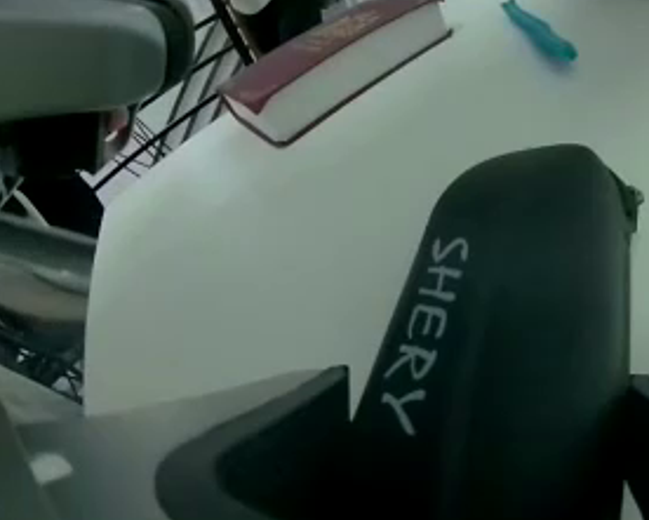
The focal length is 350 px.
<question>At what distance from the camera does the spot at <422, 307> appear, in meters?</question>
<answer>0.102 m</answer>
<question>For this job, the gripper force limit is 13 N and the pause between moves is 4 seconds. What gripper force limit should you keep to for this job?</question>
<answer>You should keep to a gripper force limit of 13 N.</answer>
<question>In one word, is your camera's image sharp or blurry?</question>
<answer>Blurry</answer>
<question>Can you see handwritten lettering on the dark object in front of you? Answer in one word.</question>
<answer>Yes</answer>
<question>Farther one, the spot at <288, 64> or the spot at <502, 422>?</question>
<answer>The spot at <288, 64></answer>
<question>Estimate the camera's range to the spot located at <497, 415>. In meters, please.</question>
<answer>0.081 m</answer>
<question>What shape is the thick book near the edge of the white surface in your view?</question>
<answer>A rectangular block</answer>
